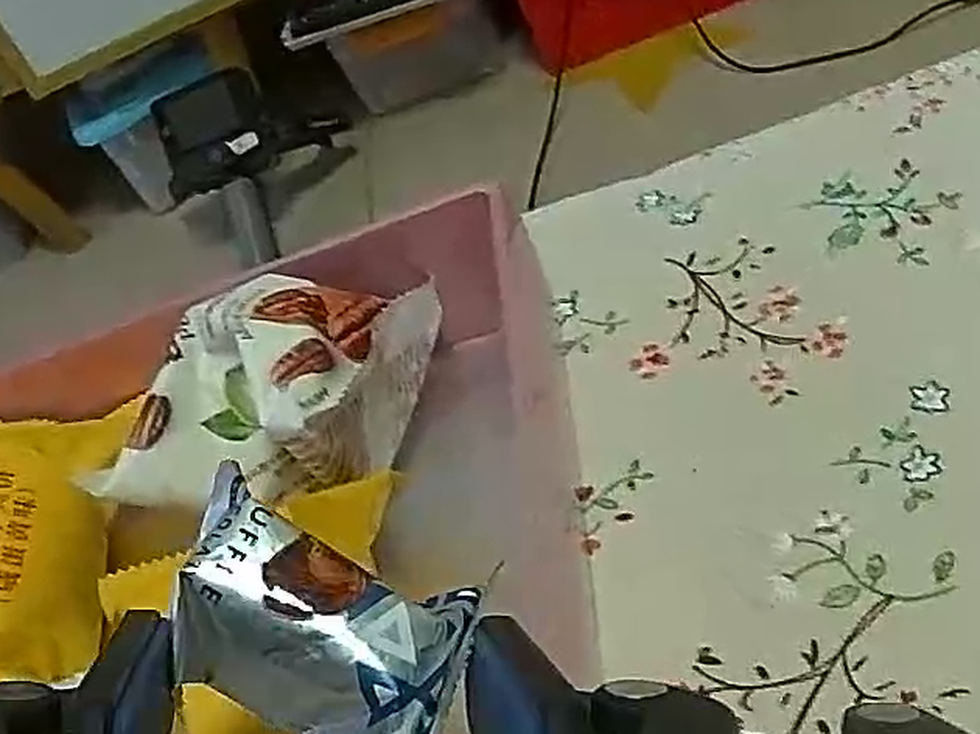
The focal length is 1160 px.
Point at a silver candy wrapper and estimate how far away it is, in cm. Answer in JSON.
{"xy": [357, 666], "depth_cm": 13.1}
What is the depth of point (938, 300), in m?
0.245
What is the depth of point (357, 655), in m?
0.131
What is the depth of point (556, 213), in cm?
33.3
